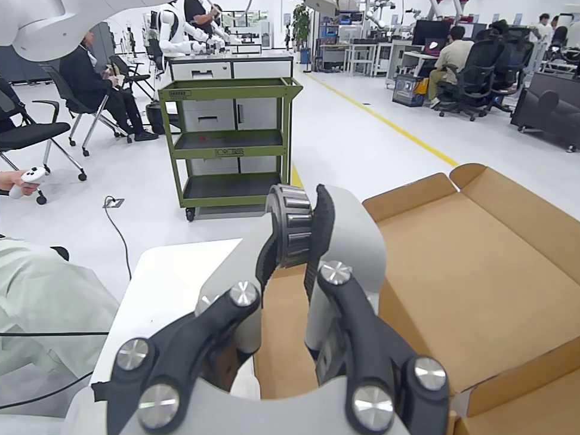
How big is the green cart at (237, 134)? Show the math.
Physical size ≈ 70.8 cm
Endpoints: (227, 78), (251, 205)
Size in pixels = √((251 - 227)² + (205 - 78)²) = 129 px
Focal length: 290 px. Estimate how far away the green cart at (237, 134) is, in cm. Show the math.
Distance = focal length · physical size / size in pixels = 290 · 70.8 / 129 = 159.2 cm
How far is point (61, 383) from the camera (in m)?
0.90
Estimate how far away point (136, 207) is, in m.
1.77
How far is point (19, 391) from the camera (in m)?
0.86
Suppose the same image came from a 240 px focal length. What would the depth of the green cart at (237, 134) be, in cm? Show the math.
Distance = focal length · physical size / size in pixels = 240 · 70.8 / 129 = 131.7 cm
